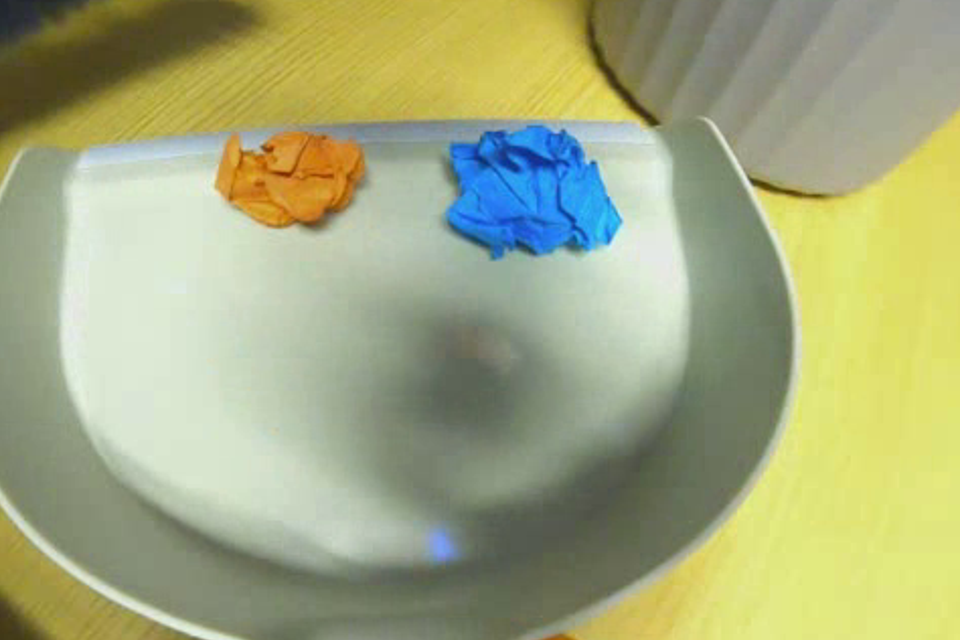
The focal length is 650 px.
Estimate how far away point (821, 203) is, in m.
0.24
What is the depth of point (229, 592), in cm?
12.9
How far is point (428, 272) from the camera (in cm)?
18.4
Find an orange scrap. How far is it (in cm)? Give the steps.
Pixel: (294, 181)
Opposite edges: (215, 178), (361, 178)
Size in the image = 361 − 215 = 146 px
Actual size ≈ 4.4 cm
Depth = focal length × actual size ÷ size in the image = 650 × 4.4 ÷ 146 = 19.6 cm
